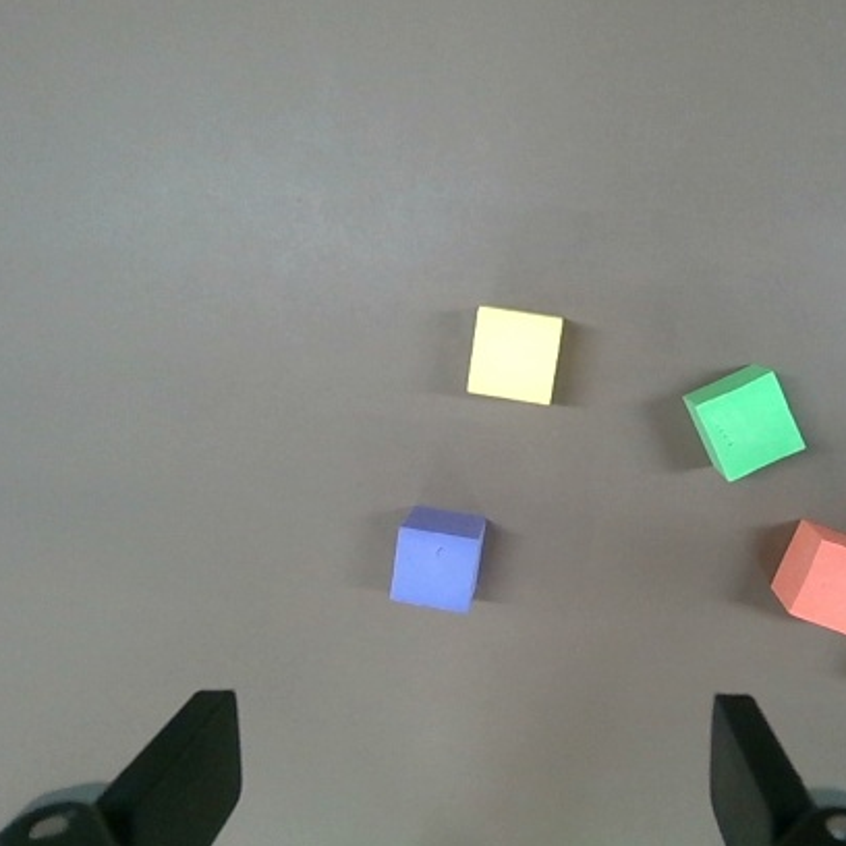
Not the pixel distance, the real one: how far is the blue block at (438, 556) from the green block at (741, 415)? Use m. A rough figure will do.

Around 0.24 m.

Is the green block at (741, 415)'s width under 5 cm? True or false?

false

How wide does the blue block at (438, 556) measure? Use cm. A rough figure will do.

Around 6 cm, I'd say.

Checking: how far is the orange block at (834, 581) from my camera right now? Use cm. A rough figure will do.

The depth is 59 cm.

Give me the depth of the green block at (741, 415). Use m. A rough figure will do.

It's 0.57 m away.

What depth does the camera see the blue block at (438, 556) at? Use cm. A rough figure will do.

Around 60 cm.

